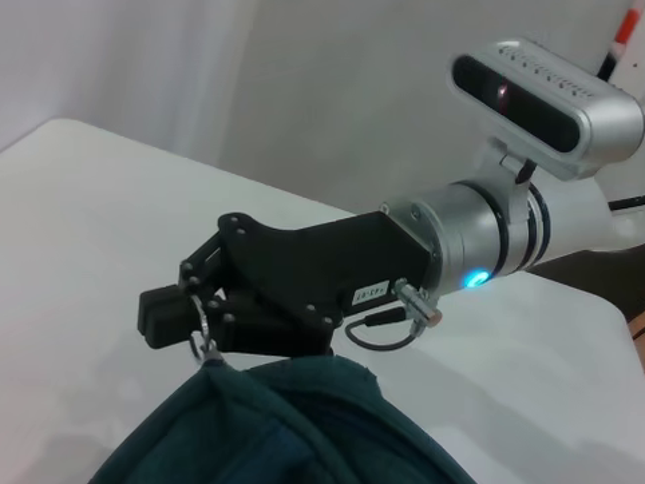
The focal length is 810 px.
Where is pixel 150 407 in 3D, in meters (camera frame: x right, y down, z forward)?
(-0.105, 0.101, 0.495)

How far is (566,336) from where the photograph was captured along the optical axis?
2.403 feet

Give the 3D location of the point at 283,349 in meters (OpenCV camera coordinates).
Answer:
(-0.017, 0.046, 0.342)

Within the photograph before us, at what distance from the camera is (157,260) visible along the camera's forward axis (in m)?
0.637

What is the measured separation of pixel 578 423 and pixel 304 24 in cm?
128.7

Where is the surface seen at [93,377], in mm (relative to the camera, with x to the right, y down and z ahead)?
(-141, 84, 503)

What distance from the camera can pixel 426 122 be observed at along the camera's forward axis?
180.2 centimetres

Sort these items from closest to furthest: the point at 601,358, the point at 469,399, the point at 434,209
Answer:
the point at 434,209, the point at 469,399, the point at 601,358

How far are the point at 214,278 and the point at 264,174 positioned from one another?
1569 millimetres

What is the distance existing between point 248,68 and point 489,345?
1246 millimetres

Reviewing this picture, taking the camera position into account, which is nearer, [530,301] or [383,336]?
[383,336]

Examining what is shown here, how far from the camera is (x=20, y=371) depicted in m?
0.489

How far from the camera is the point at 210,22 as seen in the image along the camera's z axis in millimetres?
1311

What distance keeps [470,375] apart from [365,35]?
122.3 centimetres

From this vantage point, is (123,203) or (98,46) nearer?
(123,203)

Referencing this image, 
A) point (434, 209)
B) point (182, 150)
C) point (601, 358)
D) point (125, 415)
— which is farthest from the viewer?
point (182, 150)

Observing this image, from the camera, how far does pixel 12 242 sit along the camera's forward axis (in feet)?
1.964

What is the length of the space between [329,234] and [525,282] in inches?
18.58

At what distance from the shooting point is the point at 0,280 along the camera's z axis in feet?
1.825

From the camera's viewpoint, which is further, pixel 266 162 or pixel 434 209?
pixel 266 162

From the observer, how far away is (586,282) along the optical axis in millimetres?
1097

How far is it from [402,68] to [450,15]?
14.5 cm

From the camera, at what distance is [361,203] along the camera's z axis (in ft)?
6.283
